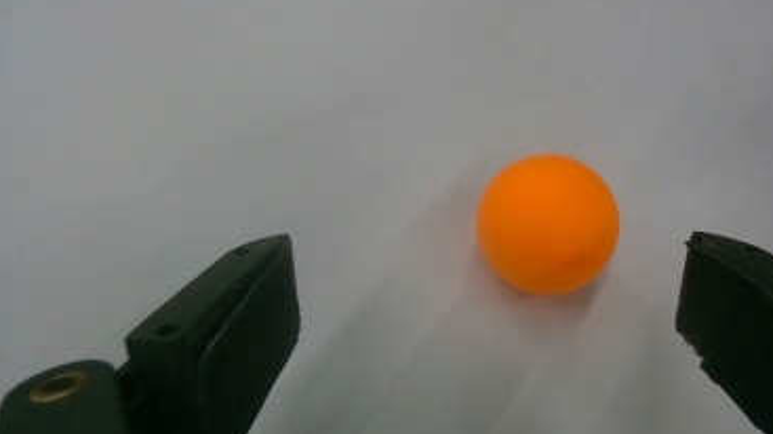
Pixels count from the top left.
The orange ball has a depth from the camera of 116 millimetres.
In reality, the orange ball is 37 millimetres wide.
